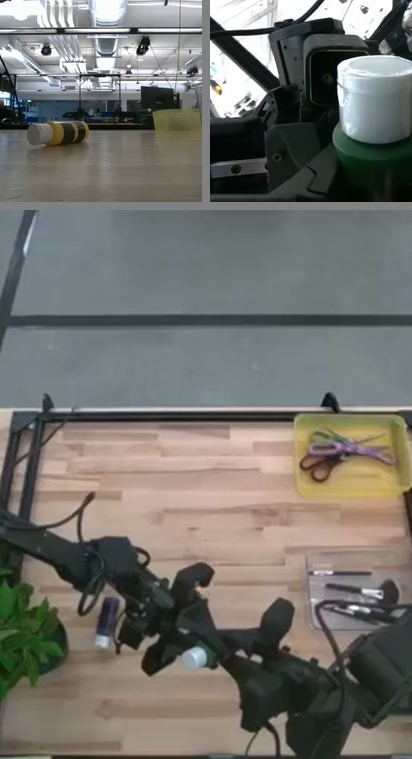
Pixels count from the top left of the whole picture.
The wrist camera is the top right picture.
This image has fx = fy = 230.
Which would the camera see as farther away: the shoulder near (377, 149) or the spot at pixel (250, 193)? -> The spot at pixel (250, 193).
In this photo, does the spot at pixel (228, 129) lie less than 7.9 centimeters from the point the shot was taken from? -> No.
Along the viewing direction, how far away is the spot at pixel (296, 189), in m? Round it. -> Approximately 0.06 meters.
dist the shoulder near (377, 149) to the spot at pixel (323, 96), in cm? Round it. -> Approximately 11 centimeters.
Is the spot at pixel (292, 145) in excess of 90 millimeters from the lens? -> Yes.
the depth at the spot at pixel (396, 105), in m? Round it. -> Approximately 0.07 meters.
